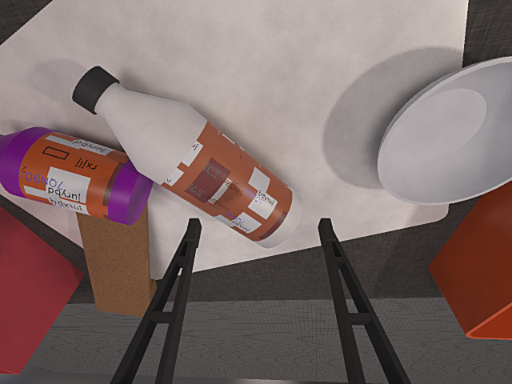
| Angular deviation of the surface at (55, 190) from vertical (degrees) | 74° |
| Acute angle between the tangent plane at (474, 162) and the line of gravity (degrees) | 43° |
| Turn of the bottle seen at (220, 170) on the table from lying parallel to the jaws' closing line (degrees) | 43° |
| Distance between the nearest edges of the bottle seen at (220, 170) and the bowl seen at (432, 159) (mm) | 67 mm |
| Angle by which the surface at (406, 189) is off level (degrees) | 64° |
